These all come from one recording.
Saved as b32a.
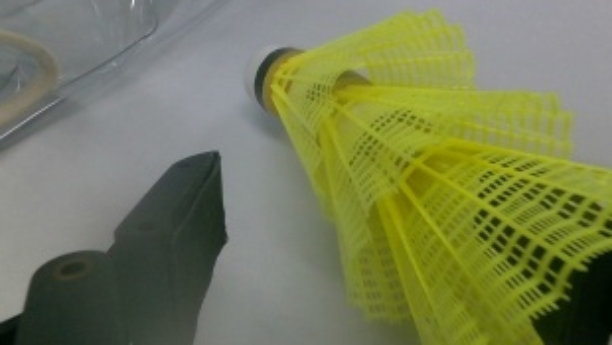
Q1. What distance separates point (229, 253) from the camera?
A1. 14.0 cm.

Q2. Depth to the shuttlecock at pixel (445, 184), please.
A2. 8.3 cm.

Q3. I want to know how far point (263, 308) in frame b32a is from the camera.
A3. 12.8 cm.

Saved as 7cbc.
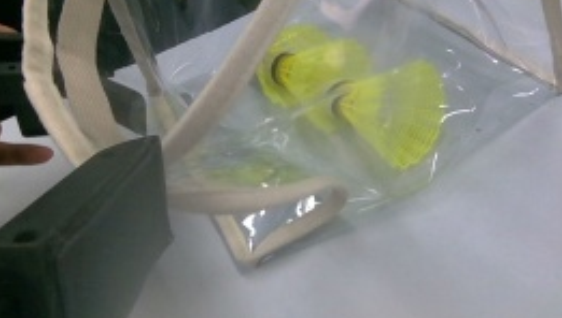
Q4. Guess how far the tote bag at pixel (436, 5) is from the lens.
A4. 39.2 cm.

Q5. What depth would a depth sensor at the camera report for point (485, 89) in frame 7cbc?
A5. 31.7 cm.

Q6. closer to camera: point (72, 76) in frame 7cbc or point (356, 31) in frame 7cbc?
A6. Point (72, 76) in frame 7cbc.

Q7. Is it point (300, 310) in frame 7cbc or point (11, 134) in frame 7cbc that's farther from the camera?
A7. Point (11, 134) in frame 7cbc.

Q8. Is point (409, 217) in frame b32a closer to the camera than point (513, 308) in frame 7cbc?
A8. Yes.

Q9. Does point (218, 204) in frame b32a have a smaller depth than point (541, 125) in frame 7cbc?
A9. Yes.

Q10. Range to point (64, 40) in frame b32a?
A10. 23.1 cm.

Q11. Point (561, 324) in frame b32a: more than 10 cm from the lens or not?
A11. No.

